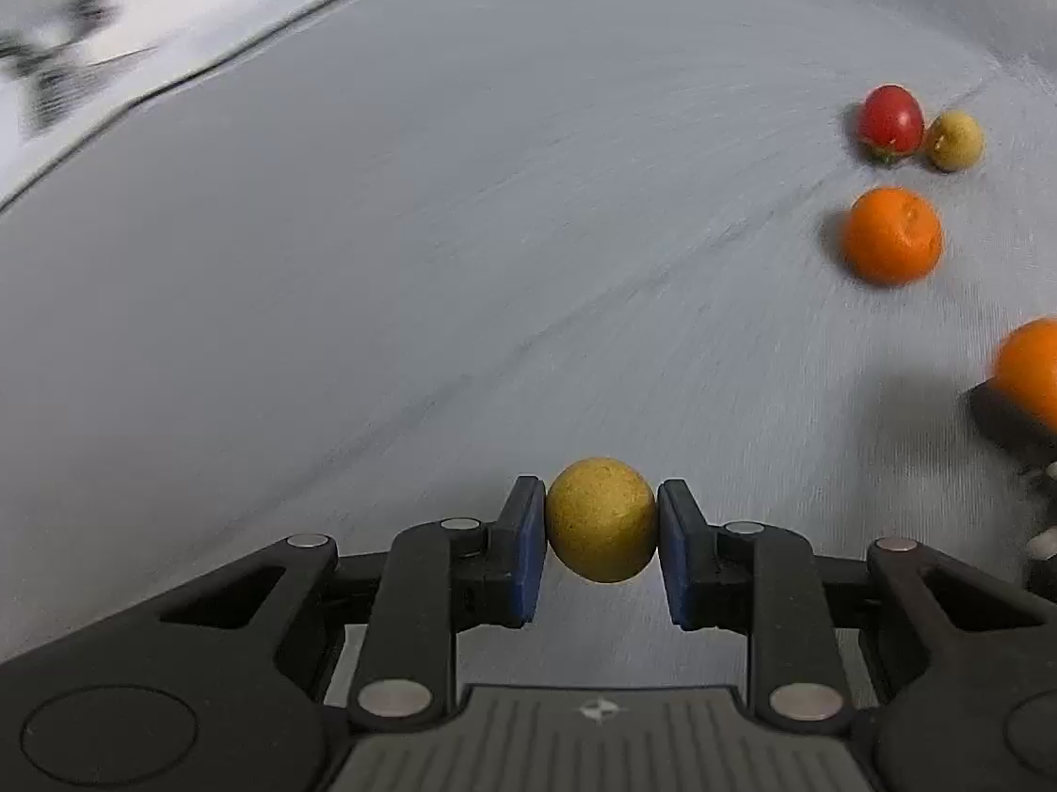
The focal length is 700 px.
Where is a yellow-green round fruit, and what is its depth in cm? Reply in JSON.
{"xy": [601, 505], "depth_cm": 12.9}
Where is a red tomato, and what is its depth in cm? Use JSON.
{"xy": [888, 128], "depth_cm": 26.9}
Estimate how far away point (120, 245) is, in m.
0.24
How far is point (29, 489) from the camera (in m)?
0.20
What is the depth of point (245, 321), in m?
0.23
